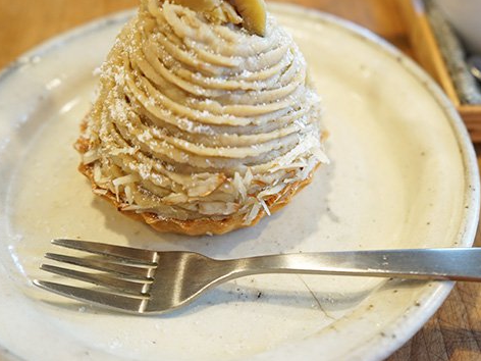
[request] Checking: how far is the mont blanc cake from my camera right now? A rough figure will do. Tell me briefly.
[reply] It's 0.23 m away.
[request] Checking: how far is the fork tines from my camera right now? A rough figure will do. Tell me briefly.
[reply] It's 0.23 m away.
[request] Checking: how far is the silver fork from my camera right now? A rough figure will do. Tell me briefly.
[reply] It's 0.23 m away.
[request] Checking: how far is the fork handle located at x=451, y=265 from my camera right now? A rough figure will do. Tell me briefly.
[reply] It's 0.23 m away.
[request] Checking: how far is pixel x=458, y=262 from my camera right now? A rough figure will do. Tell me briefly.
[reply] It's 0.23 m away.
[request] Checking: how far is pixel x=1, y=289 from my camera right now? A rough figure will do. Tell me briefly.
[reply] It's 0.22 m away.
